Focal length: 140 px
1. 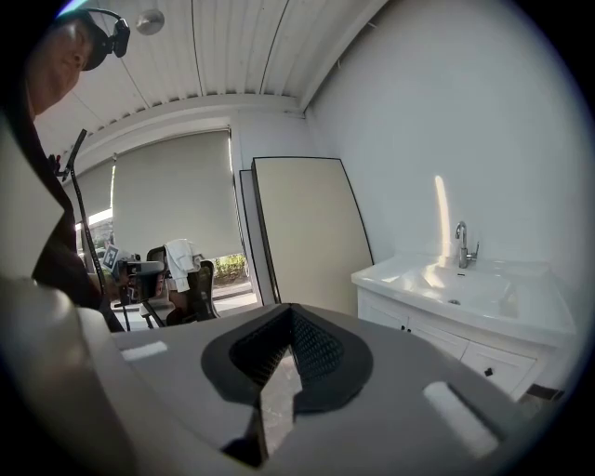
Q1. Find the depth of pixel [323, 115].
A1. Around 1.42 metres.

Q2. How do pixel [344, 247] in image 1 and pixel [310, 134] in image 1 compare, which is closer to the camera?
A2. Pixel [344, 247] in image 1 is closer.

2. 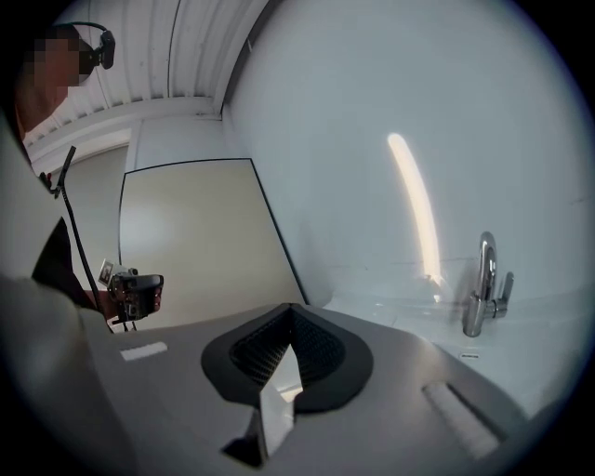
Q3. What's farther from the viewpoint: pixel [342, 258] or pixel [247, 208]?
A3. I think pixel [247, 208].

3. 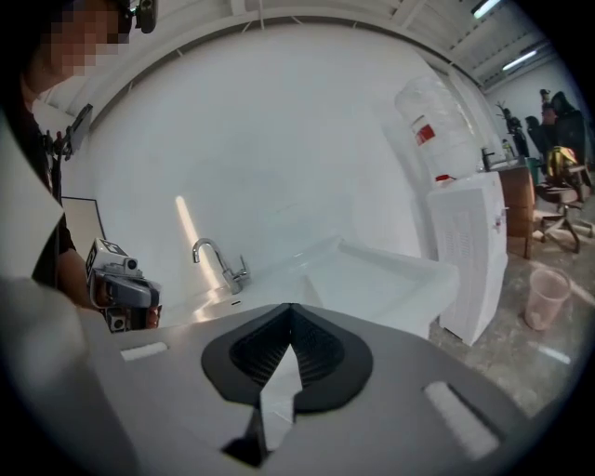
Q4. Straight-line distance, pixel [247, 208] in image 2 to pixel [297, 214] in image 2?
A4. About 0.34 metres, straight-line.

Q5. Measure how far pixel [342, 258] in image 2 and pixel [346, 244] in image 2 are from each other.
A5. Roughly 0.07 metres in a straight line.

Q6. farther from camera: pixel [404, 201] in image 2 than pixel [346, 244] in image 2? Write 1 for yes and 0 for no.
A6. 0

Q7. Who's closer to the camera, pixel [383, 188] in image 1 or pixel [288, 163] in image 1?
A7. Pixel [383, 188] in image 1 is nearer the lens.

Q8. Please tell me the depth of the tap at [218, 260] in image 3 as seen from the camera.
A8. About 0.55 metres from the camera.

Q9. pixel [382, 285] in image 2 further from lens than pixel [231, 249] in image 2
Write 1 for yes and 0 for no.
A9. 0

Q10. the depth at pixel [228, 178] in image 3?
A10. Roughly 0.59 metres from the viewpoint.

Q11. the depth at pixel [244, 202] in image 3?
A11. About 0.60 metres.

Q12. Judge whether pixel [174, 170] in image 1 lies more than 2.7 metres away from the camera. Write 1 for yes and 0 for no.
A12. 0

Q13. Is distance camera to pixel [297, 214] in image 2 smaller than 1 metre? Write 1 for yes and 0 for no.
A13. 1

